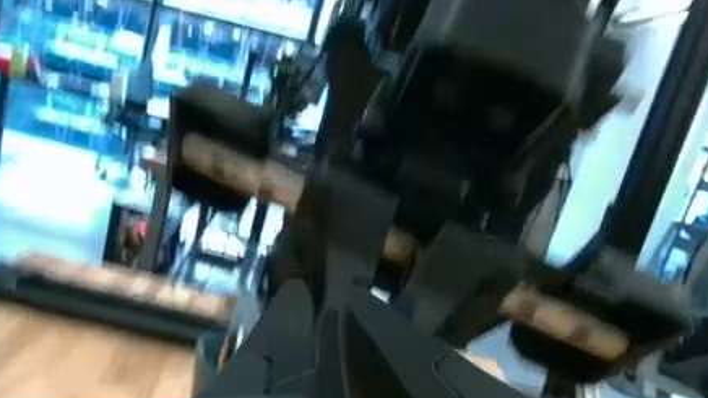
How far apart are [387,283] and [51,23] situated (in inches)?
186.01

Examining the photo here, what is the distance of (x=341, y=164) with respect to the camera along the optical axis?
175mm

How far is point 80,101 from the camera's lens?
403.4cm

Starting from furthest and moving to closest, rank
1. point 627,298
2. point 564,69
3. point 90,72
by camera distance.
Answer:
point 90,72
point 627,298
point 564,69

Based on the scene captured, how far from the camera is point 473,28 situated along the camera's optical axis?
14.8cm

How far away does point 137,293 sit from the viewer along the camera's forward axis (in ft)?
2.324

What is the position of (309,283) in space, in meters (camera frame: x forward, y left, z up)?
(0.178, 0.016, -0.029)

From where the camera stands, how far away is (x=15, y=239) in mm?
2678

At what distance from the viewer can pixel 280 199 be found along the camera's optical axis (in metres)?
0.192

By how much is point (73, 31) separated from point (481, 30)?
465.3 centimetres

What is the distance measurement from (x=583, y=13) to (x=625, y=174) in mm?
543

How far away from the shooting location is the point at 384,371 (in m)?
0.073

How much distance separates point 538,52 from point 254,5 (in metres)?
4.258

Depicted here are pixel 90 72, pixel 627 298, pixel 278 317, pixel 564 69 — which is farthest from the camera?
pixel 90 72

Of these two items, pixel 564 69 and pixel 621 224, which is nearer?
pixel 564 69

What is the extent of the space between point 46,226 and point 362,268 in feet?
11.123

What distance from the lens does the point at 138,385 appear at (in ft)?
1.687

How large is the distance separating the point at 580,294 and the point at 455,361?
130 mm

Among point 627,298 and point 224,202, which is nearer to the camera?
point 627,298

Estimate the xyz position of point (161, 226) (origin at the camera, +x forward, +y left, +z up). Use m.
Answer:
(1.922, 0.731, -0.105)

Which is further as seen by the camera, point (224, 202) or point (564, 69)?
point (224, 202)

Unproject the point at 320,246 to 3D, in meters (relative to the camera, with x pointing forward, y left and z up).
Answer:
(0.169, 0.011, -0.015)

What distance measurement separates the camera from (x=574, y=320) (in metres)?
0.188
